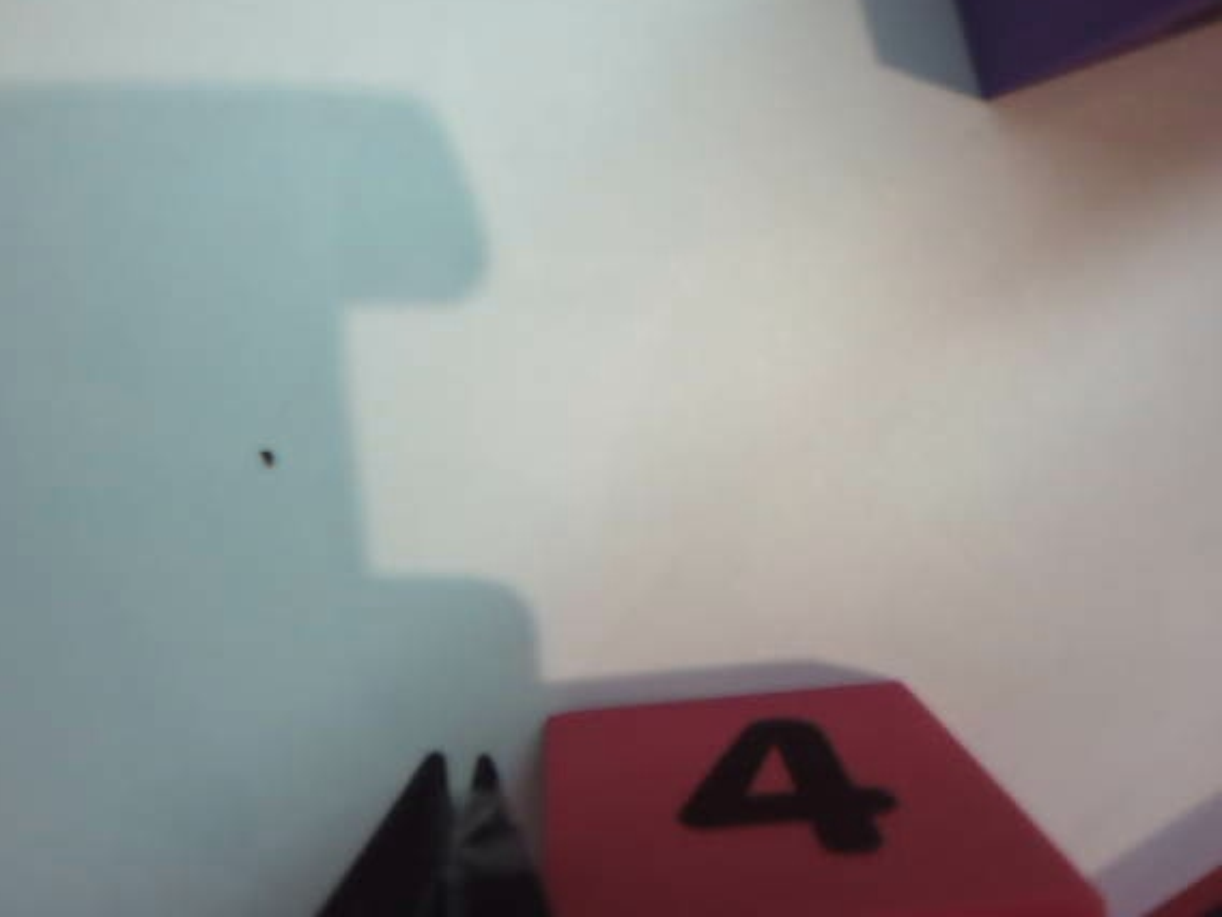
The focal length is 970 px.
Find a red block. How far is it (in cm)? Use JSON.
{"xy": [818, 803], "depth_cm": 11.0}
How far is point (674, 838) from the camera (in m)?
0.107
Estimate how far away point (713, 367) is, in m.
0.133
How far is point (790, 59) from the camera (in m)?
0.129
